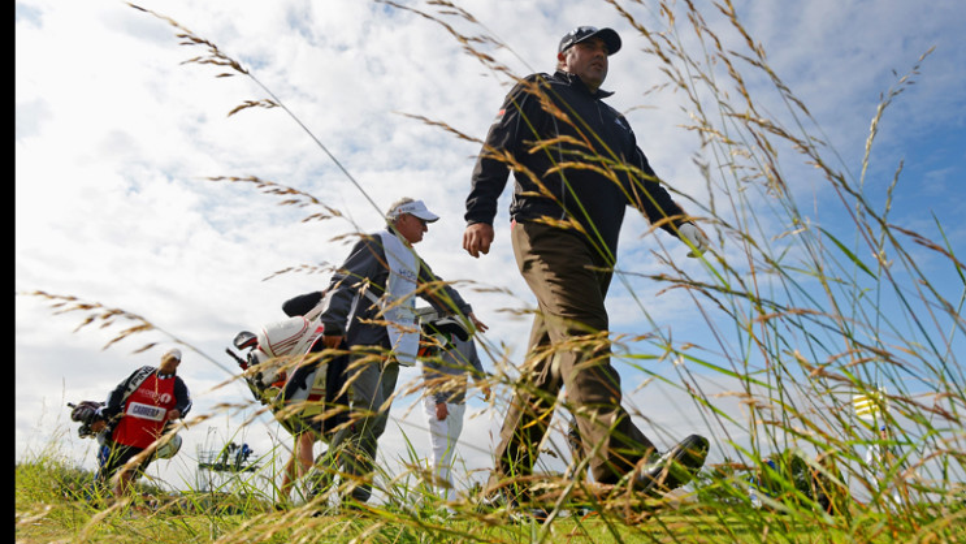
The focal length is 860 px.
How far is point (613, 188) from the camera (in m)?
3.838
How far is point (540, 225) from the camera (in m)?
3.627
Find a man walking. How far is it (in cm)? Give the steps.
Location: (575, 260)
Opposite edges: (559, 42), (594, 479)
Size in the image = sqrt((594 - 559)^2 + (479 - 42)^2) = 438 px
Actual size ≈ 177.6 cm
Distance from the camera = focal length * actual size / size in the image = 860 * 177.6 / 438 = 348.7 cm
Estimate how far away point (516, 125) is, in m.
3.847
